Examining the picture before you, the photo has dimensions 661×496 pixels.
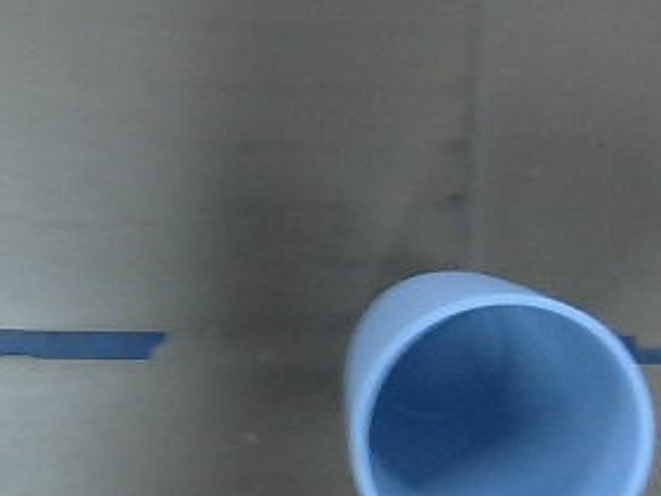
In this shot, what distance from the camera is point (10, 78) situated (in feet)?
1.190

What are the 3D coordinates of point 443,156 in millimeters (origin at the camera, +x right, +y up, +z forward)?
(38, 31, 377)

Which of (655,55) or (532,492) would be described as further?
(655,55)

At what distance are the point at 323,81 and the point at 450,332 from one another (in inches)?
3.84

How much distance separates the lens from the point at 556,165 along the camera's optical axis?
380 mm

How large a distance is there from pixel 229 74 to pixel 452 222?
0.092 meters

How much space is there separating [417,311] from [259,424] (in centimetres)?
11.8

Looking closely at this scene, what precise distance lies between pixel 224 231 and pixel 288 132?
0.132 ft

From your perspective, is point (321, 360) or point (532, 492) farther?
point (321, 360)

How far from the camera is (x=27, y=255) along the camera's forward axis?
1.221 ft

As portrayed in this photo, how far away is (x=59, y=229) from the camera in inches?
14.63

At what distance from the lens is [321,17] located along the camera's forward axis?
0.367 meters

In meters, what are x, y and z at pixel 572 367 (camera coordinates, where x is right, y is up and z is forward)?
(0.072, -0.036, 0.328)

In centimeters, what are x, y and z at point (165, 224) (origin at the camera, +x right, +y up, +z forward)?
(-5.7, 0.8, 37.4)

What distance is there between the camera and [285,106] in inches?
14.60

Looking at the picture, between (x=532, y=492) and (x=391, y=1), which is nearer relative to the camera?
(x=532, y=492)

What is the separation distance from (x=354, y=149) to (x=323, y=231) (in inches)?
1.19

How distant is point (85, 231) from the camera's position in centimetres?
37.2

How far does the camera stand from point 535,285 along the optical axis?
38.6 centimetres

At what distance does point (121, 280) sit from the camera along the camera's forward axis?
37.6 cm
